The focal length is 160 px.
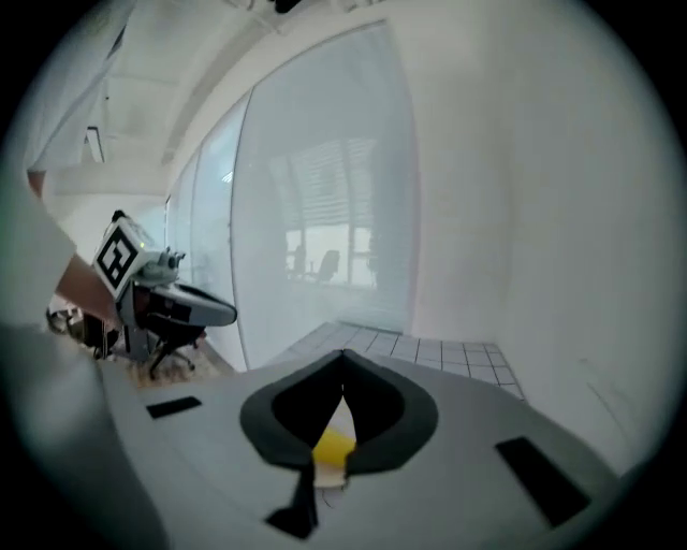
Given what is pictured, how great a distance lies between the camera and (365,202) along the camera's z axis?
1.718ft

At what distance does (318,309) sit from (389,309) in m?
0.298

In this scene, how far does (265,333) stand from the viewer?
0.868 metres

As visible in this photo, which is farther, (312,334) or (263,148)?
(263,148)

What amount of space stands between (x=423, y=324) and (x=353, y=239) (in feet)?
1.213

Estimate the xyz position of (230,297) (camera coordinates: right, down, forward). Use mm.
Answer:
(-813, 182, 1014)

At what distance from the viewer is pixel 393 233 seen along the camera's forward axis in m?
0.498

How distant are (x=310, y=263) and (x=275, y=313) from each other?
365 mm

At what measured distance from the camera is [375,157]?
482 millimetres

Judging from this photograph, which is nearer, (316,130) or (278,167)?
(316,130)

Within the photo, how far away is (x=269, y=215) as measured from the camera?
2.411 ft

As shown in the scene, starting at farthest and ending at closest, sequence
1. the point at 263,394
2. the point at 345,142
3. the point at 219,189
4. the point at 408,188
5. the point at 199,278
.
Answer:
the point at 199,278 → the point at 219,189 → the point at 345,142 → the point at 408,188 → the point at 263,394

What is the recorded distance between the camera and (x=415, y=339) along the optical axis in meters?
0.456

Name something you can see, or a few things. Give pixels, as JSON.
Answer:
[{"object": "corn", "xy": [334, 445]}]

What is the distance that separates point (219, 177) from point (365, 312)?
1.430 m

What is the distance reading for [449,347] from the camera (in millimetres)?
389

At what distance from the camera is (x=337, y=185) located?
56.0 cm

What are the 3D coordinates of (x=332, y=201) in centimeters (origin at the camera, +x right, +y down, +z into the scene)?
(-4.2, -26.6, 57.9)
